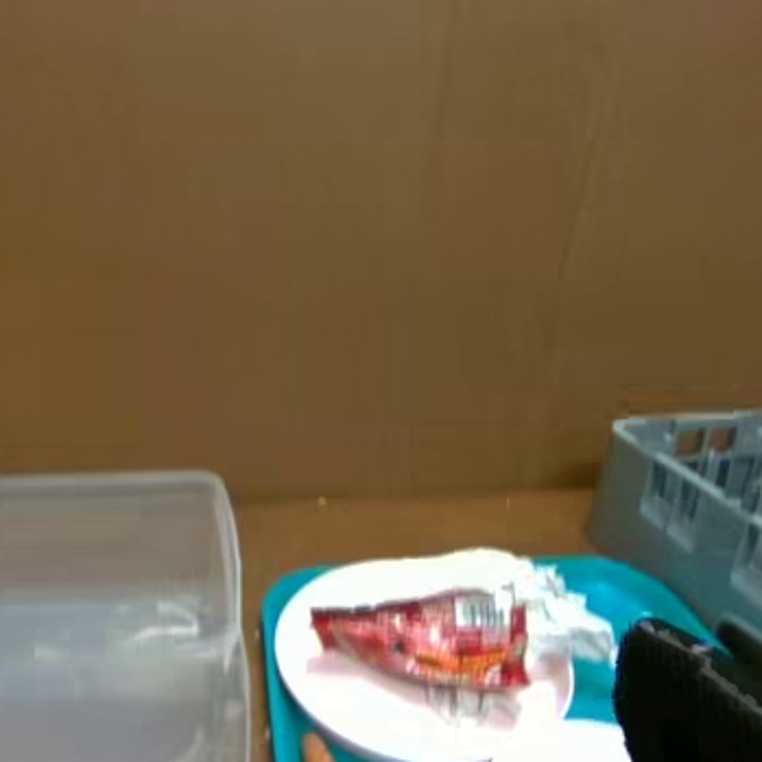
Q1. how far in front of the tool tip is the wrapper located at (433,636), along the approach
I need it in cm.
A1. Looks like 25.8 cm.

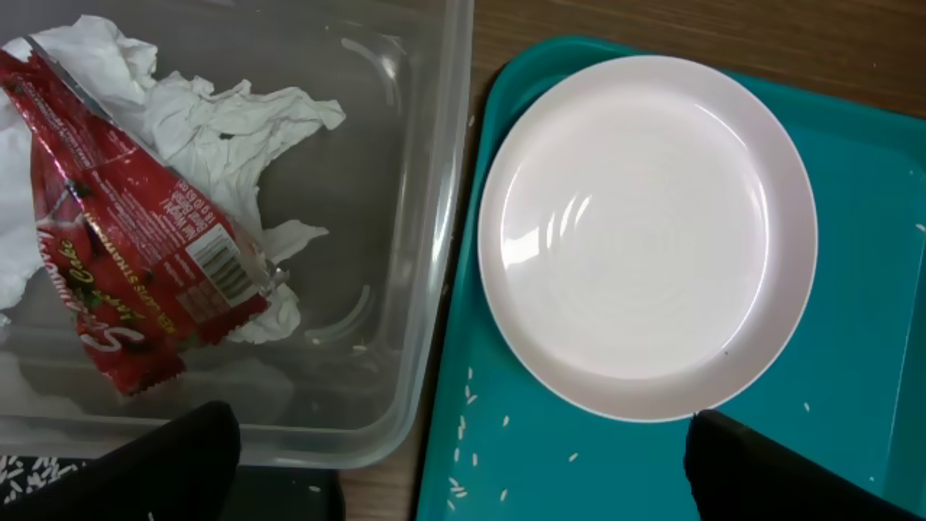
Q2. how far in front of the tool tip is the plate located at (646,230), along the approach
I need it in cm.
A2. Looks like 17.1 cm.

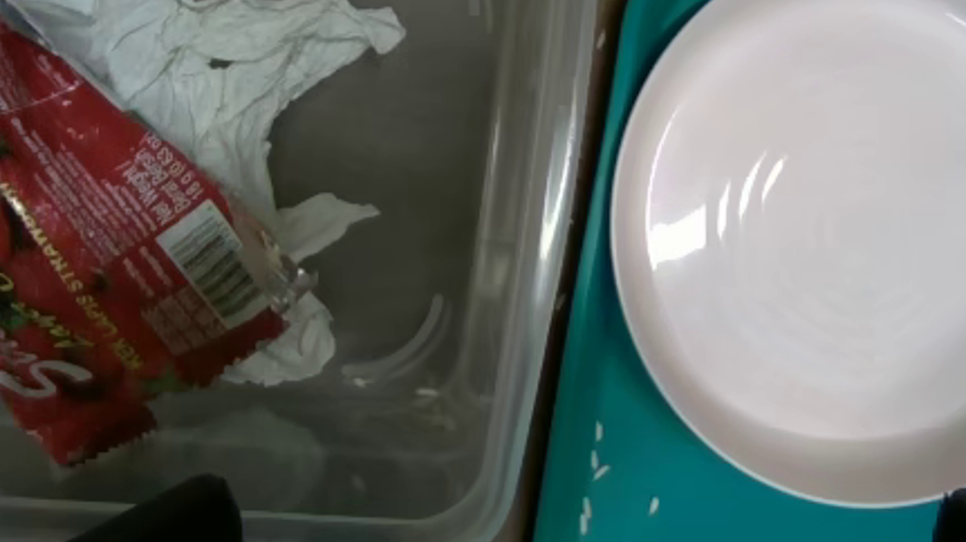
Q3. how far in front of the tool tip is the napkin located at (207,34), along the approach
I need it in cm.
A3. Looks like 12.8 cm.

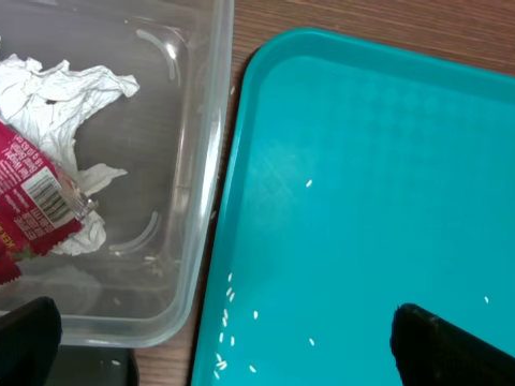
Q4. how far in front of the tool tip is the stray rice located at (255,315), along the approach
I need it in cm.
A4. Looks like 11.7 cm.

